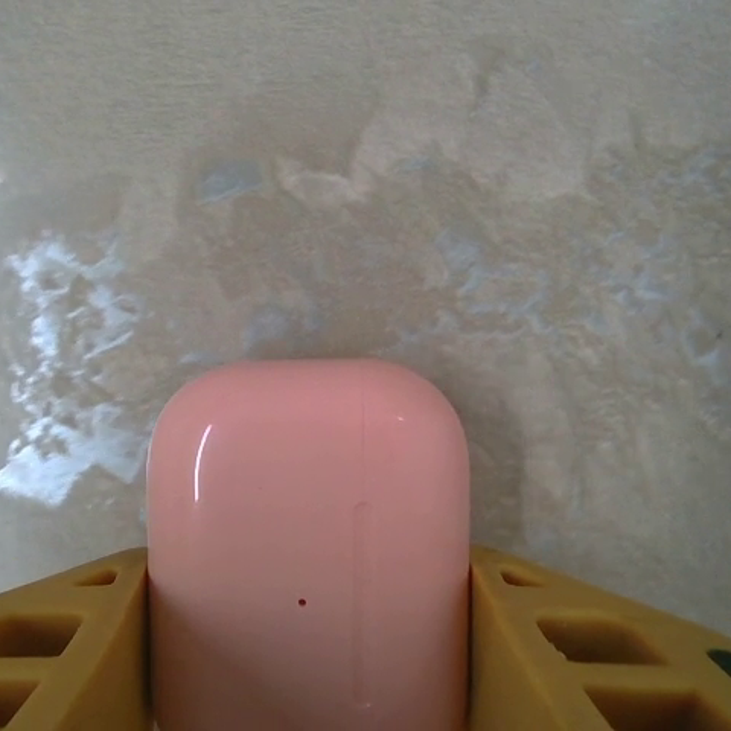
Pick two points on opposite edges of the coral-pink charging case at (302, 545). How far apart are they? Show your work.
Real size ~ 4.3 cm
Edge pixels: (150, 545), (468, 545)
Size in the image = 468 - 150 = 318 px
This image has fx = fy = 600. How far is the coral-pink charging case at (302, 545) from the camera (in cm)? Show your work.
Depth = focal length * real size / size in the image = 600 * 4.3 / 318 = 8.1 cm
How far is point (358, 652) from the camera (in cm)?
7.6
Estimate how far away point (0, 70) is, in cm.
9.9
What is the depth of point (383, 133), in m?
0.098
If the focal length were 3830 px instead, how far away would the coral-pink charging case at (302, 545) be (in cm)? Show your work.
Depth = focal length * real size / size in the image = 3830 * 4.3 / 318 = 51.8 cm
